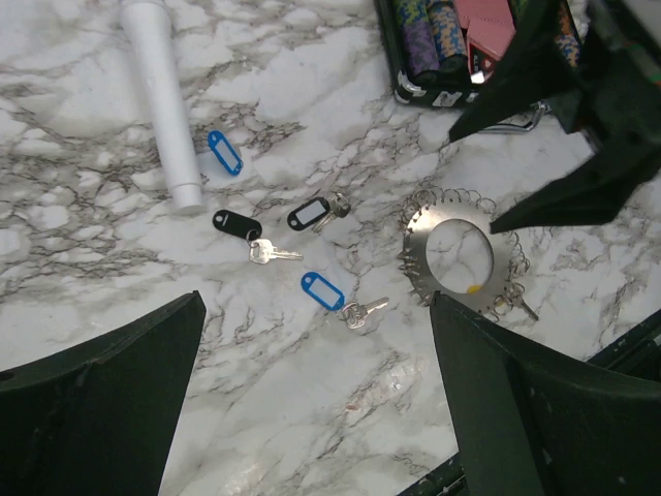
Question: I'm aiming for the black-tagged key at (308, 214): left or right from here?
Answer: Left

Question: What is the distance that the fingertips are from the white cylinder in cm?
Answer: 37.2 centimetres

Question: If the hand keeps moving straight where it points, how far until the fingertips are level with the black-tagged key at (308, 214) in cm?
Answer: 21.7 centimetres

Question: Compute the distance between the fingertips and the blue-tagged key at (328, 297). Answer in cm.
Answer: 25.4 centimetres

